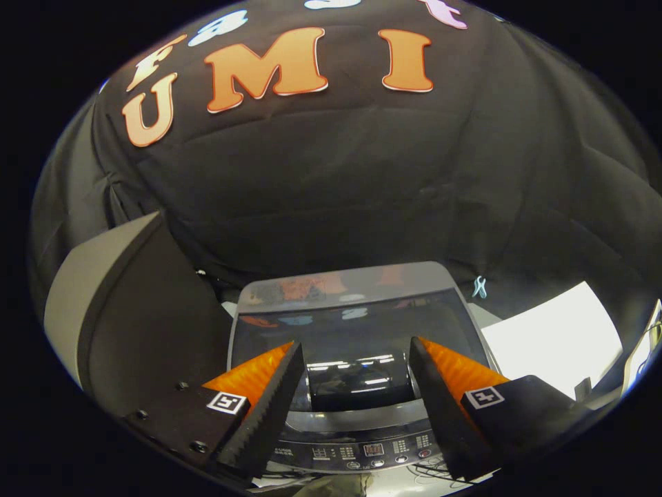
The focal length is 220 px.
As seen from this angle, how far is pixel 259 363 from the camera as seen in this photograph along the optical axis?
0.379 feet

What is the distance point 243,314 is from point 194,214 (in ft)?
2.222

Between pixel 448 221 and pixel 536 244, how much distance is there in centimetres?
50.0

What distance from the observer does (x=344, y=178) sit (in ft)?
2.307

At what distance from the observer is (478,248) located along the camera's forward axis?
889 millimetres

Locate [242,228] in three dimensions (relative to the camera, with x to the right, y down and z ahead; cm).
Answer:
(-36.0, -9.1, 84.6)

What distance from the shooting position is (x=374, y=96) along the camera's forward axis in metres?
0.505

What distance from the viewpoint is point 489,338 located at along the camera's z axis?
0.941 feet

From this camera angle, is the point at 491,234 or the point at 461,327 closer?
the point at 461,327

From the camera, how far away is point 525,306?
88.1 centimetres

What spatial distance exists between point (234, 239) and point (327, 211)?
0.425 metres

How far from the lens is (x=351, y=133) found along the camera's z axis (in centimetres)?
59.5

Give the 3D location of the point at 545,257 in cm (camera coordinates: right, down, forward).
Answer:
(102.9, 4.7, 69.0)

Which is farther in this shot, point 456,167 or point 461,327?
point 456,167

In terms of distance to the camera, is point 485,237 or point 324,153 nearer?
point 324,153

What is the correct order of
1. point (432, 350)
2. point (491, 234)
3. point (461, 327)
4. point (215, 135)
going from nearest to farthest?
point (432, 350)
point (461, 327)
point (215, 135)
point (491, 234)

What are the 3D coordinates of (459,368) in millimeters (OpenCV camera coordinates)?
(69, 77, 90)

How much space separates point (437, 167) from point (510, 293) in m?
0.948

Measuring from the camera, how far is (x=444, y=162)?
0.653 m

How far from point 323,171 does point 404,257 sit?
54.8 cm

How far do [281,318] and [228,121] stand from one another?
0.667m

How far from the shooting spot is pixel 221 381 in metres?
0.087

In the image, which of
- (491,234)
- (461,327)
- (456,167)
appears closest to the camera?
(461,327)
